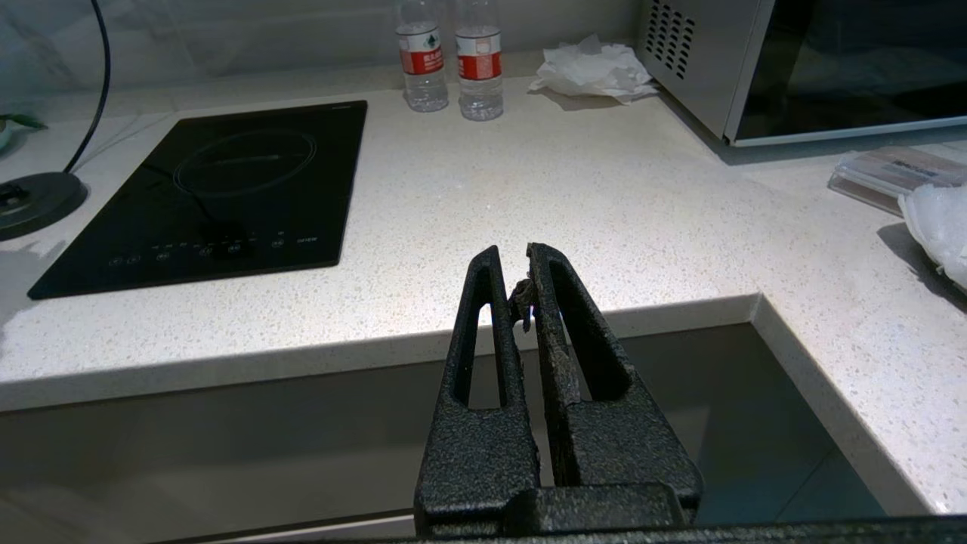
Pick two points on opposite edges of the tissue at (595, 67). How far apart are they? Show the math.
Real size ≈ 17.6 cm
Endpoints: (545, 59), (651, 76)
Apparent size = √((651 - 545)² + (76 - 59)²) = 107 px
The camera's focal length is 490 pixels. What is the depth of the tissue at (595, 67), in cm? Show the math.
Depth = focal length · real size / apparent size = 490 · 17.6 / 107 = 80.6 cm
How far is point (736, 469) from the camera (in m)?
0.714
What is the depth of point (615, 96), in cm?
75.4
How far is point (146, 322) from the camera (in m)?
0.459
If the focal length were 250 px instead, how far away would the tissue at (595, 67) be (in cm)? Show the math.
Depth = focal length · real size / apparent size = 250 · 17.6 / 107 = 41.1 cm
